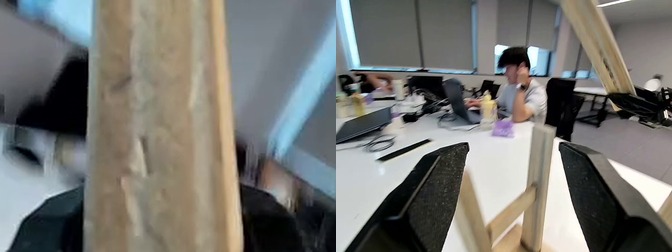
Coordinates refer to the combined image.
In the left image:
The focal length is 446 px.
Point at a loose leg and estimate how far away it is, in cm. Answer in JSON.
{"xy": [157, 11], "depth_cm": 7.5}
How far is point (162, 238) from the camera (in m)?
0.066
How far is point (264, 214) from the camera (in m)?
0.073
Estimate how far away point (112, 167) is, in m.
0.069
